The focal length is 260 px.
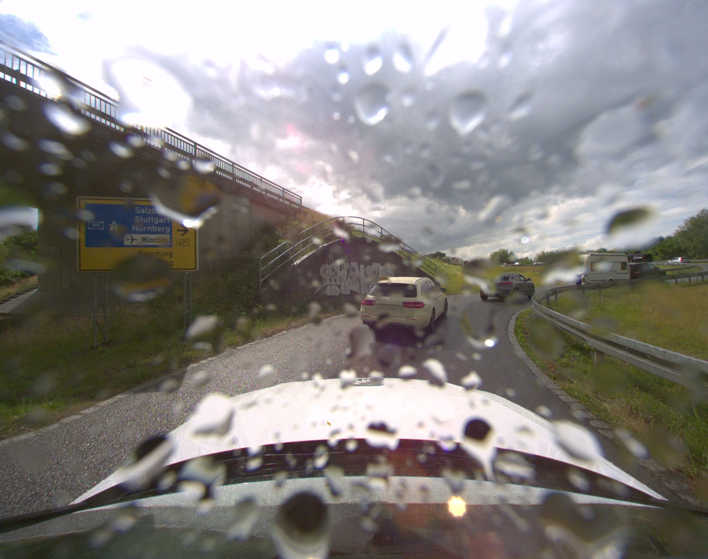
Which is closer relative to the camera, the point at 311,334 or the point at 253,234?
the point at 311,334

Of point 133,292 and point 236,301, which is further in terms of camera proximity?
point 133,292

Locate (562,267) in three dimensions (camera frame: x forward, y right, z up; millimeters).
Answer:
(21459, 16497, 833)

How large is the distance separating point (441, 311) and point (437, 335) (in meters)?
2.34

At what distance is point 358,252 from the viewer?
15559 millimetres

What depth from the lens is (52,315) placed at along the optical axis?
11.8m

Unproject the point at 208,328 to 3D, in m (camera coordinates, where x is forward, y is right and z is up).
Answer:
(8.26, -4.68, -1.55)

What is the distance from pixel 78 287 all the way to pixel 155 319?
34.4ft

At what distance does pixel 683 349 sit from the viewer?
549cm

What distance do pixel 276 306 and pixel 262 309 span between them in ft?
3.84

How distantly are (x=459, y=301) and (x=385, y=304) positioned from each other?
29.3 feet

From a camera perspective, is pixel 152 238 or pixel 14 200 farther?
pixel 14 200

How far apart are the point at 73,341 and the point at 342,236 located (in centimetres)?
1141

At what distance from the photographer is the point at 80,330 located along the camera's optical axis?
7733 millimetres

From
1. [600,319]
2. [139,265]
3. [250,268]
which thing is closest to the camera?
[139,265]

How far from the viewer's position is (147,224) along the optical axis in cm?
659

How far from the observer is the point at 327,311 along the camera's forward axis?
11077 millimetres

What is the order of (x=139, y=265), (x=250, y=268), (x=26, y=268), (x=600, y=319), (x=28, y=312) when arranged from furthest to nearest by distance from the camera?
(x=26, y=268) > (x=28, y=312) > (x=250, y=268) > (x=600, y=319) > (x=139, y=265)

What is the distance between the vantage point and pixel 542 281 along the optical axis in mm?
27275

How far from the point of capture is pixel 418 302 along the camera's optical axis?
6.34 metres

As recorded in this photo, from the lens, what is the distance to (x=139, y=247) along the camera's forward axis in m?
6.53

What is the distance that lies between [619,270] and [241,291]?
2768 centimetres

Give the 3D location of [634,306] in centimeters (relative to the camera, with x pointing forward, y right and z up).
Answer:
(1039, 1082, -110)
